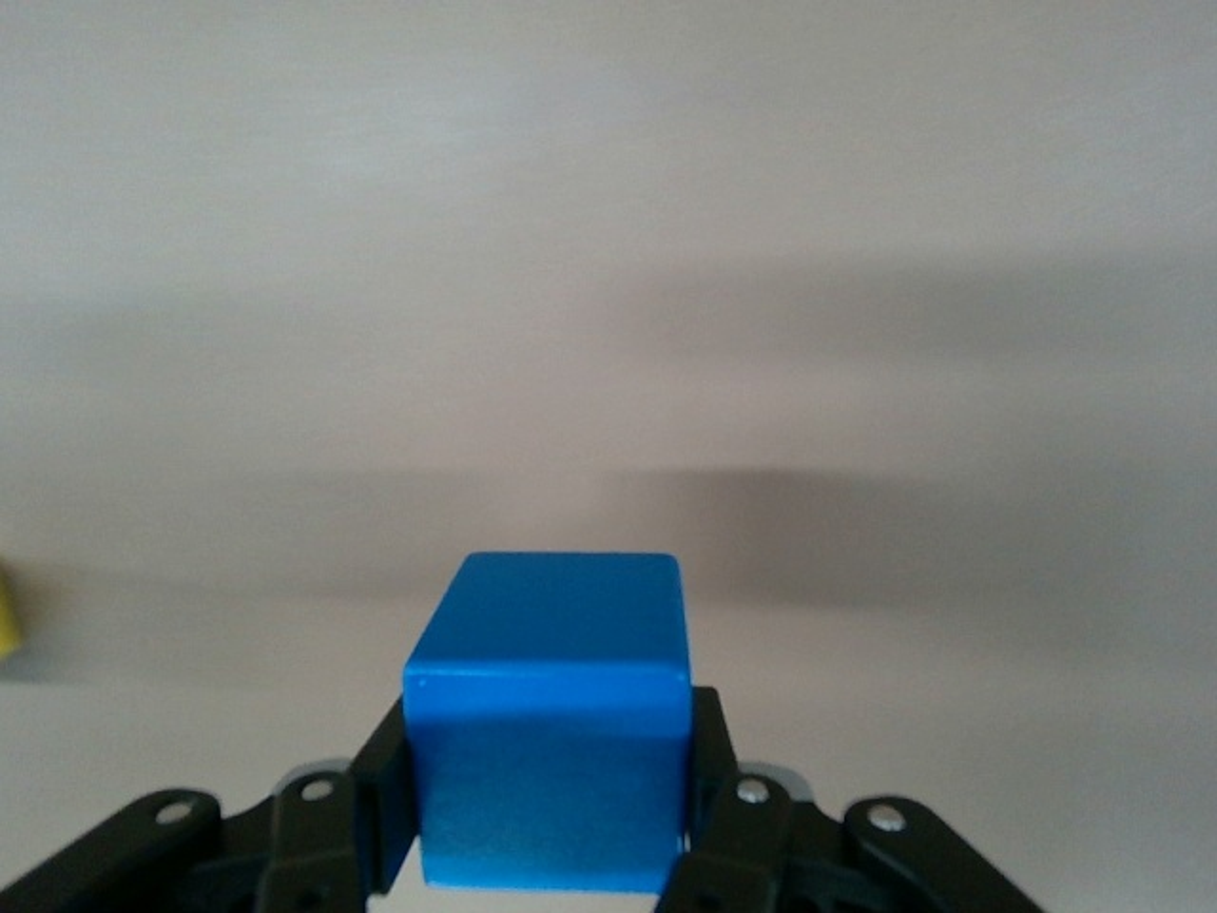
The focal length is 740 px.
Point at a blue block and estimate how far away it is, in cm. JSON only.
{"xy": [546, 685], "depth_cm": 12.4}
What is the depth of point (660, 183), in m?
0.25
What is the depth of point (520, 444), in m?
0.28
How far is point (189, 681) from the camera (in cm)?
34.0
